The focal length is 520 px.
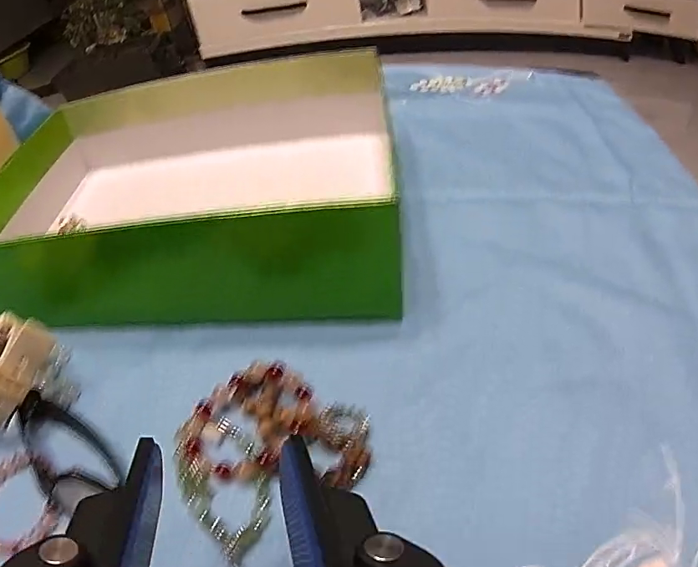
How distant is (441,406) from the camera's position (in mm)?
225

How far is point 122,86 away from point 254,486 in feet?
5.84

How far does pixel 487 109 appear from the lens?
1.431ft

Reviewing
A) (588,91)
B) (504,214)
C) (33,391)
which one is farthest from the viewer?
(588,91)

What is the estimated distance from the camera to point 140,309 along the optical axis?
0.26 m

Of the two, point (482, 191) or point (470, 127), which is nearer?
point (482, 191)

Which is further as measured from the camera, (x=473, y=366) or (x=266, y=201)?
(x=266, y=201)

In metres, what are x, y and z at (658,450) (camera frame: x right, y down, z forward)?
(0.146, 0.069, 0.195)

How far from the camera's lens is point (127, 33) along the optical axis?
1733 millimetres

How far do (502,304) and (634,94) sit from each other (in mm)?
1685

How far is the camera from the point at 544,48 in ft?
5.70

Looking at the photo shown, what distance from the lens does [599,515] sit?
17.8 cm

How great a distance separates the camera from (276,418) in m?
0.21

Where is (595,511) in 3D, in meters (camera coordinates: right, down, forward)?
(0.107, 0.088, 0.180)

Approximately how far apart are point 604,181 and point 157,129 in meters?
0.36

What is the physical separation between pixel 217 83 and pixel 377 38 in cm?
156.9

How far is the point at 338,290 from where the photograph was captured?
0.25 meters

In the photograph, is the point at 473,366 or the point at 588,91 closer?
the point at 473,366

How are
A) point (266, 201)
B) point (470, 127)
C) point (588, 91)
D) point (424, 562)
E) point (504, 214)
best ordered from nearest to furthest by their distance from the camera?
point (424, 562), point (504, 214), point (266, 201), point (470, 127), point (588, 91)

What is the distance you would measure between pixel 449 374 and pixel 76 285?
19.9 centimetres

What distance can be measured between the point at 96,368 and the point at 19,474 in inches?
2.92

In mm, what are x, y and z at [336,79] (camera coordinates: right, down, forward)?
(-4, -155, 374)

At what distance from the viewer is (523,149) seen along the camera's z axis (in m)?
0.38
